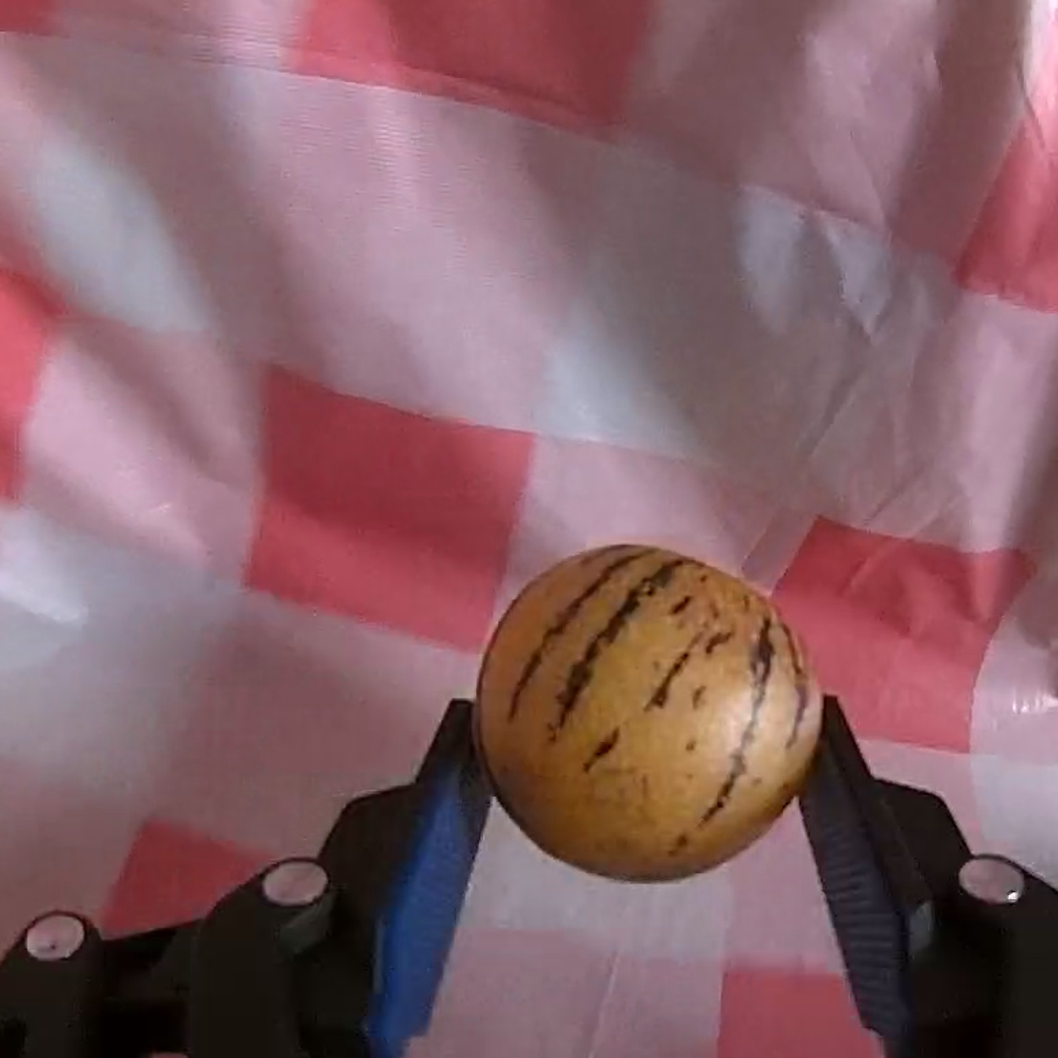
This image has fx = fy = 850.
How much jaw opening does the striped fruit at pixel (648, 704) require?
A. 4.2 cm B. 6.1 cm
A. 4.2 cm
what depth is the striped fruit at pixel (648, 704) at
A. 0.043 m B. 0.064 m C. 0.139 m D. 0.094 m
D. 0.094 m
